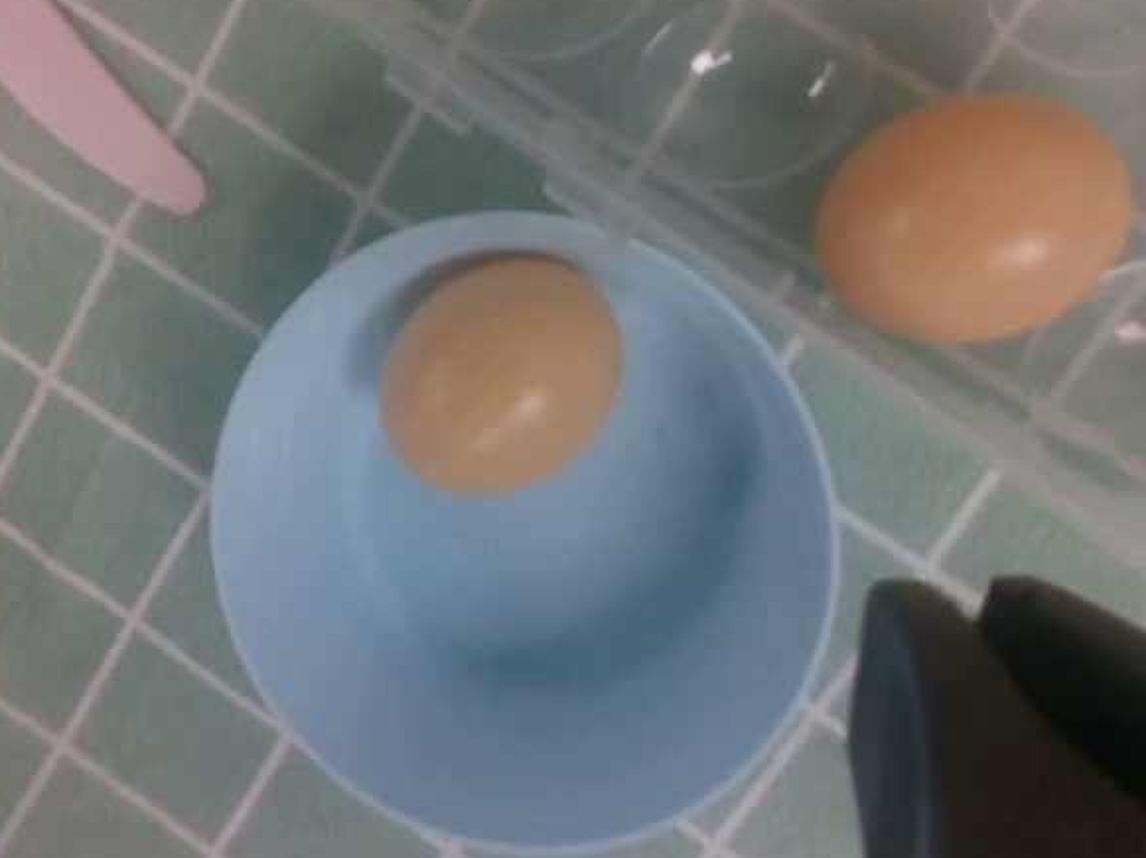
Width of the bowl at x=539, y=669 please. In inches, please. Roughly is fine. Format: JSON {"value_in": 5}
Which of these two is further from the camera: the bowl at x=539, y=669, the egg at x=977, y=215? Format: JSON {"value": "bowl"}
